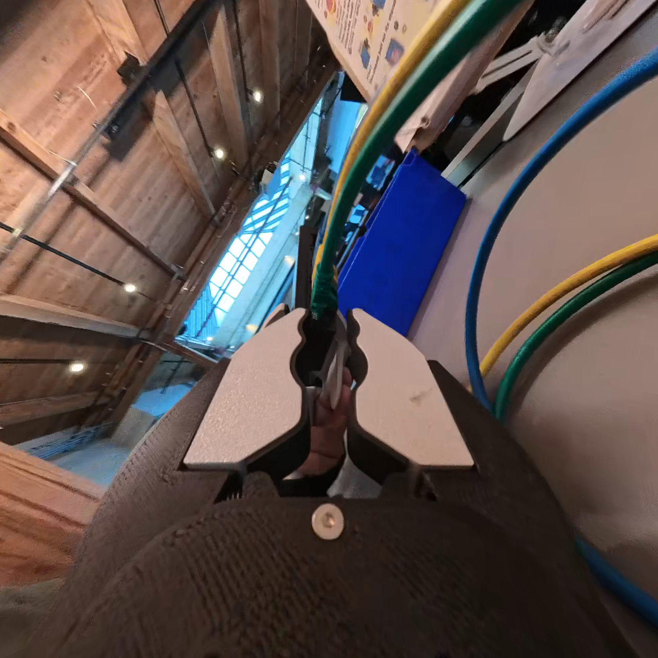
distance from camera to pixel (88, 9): 85.7in
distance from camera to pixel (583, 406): 4.6in
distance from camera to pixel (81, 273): 131.3in
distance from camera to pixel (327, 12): 13.9in
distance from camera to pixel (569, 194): 7.5in
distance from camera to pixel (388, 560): 1.8in
